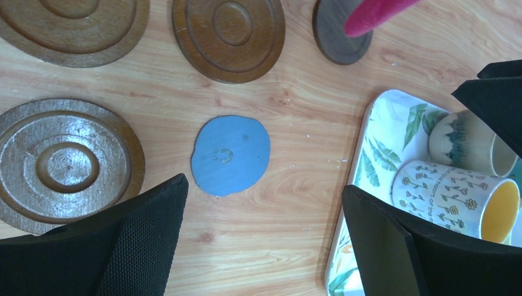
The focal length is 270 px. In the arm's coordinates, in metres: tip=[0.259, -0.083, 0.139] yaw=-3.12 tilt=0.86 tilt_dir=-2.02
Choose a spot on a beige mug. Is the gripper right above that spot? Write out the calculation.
Beige mug: pixel (468, 147)
Where the gripper would land: (205, 152)
Offset right in the picture ≈ 0.334 m
Offset up in the picture ≈ 0.000 m
Picture right, in the arm's axes = (cos(yaw), sin(yaw)) = (cos(-3.12), sin(-3.12)) = (-1.000, -0.022)
Picture up, in the arm's axes = (-sin(yaw), cos(yaw)) = (0.022, -1.000)
Move = offset right × picture right + offset up × picture up = 0.334 × (-1.000, -0.022) + 0.000 × (0.022, -1.000) = (-0.334, -0.007) m
New position = tip + move = (0.259, -0.083) + (-0.334, -0.007) = (-0.075, -0.090) m
Distance to move = √((-0.334)² + (-0.007)²) = 0.334 m
Lined up (within 0.02 m)? 0.334 ≥ 0.02, so no
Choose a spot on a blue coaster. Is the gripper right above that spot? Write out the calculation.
Blue coaster: pixel (231, 155)
Where the gripper would land: (205, 152)
Offset right in the picture ≈ 0.027 m
Offset up in the picture ≈ -0.005 m
Picture right, in the arm's axes = (cos(yaw), sin(yaw)) = (cos(-3.12), sin(-3.12)) = (-1.000, -0.022)
Picture up, in the arm's axes = (-sin(yaw), cos(yaw)) = (0.022, -1.000)
Move = offset right × picture right + offset up × picture up = 0.027 × (-1.000, -0.022) + (-0.005) × (0.022, -1.000) = (-0.027, 0.004) m
New position = tip + move = (0.259, -0.083) + (-0.027, 0.004) = (0.232, -0.079) m
Distance to move = √((-0.027)² + 0.004²) = 0.027 m
Lined up (within 0.02 m)? 0.027 ≥ 0.02, so no
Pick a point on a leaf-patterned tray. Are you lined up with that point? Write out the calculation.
Leaf-patterned tray: pixel (401, 117)
Where the gripper would land: (205, 152)
Offset right in the picture ≈ 0.286 m
Offset up in the picture ≈ 0.038 m
Picture right, in the arm's axes = (cos(yaw), sin(yaw)) = (cos(-3.12), sin(-3.12)) = (-1.000, -0.022)
Picture up, in the arm's axes = (-sin(yaw), cos(yaw)) = (0.022, -1.000)
Move = offset right × picture right + offset up × picture up = 0.286 × (-1.000, -0.022) + 0.038 × (0.022, -1.000) = (-0.285, -0.044) m
New position = tip + move = (0.259, -0.083) + (-0.285, -0.044) = (-0.026, -0.127) m
Distance to move = √((-0.285)² + (-0.044)²) = 0.288 m
Lined up (within 0.02 m)? 0.288 ≥ 0.02, so no
